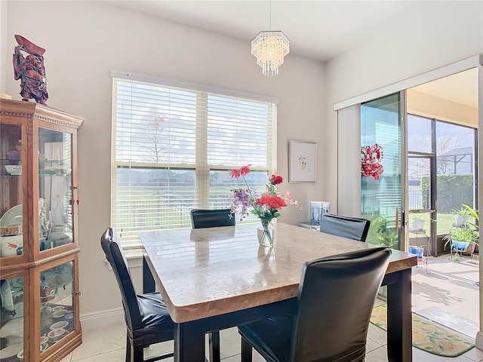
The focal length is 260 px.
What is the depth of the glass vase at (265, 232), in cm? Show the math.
Endpoints: (266, 218), (265, 246)
Physical size ≈ 17.7 cm
Size in the image = √((266 - 265)² + (246 - 218)²) = 28 px
Distance from the camera = focal length × physical size / size in the image = 260 × 17.7 / 28 = 164.4 cm
